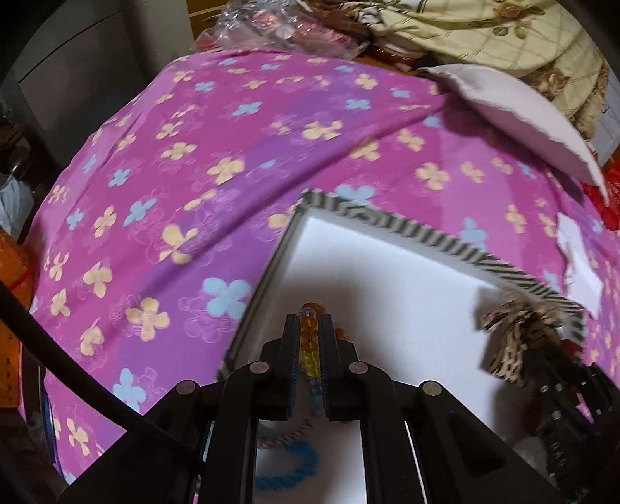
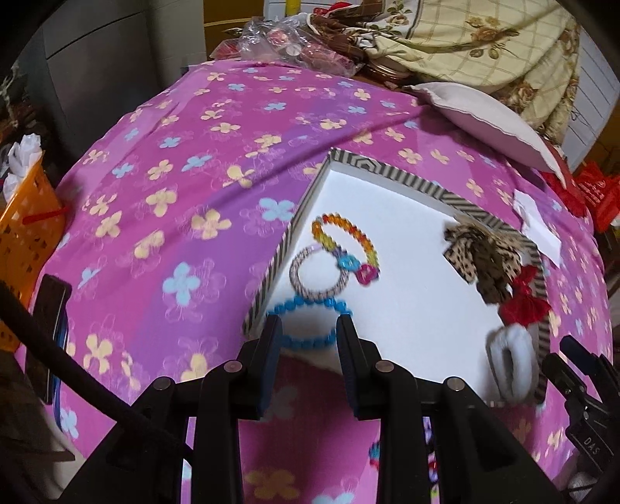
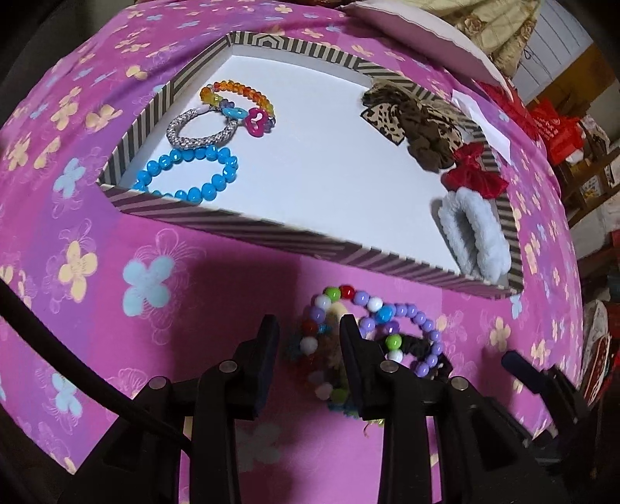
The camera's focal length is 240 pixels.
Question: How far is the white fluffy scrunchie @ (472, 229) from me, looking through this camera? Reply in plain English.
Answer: Its depth is about 16.5 centimetres.

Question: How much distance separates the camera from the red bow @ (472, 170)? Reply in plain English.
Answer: I'd estimate 20.3 centimetres.

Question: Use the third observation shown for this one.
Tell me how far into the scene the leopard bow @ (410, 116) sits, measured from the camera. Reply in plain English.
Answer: I'd estimate 19.3 centimetres.

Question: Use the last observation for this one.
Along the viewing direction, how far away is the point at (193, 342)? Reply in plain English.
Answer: That's 11.7 centimetres.

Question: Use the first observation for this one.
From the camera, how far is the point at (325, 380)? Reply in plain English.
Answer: It's roughly 7.6 centimetres from the lens.

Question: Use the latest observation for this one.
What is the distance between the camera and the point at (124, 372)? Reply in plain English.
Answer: Estimated at 9.8 centimetres.

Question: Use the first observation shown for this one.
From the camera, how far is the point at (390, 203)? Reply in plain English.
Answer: Estimated at 21.0 centimetres.

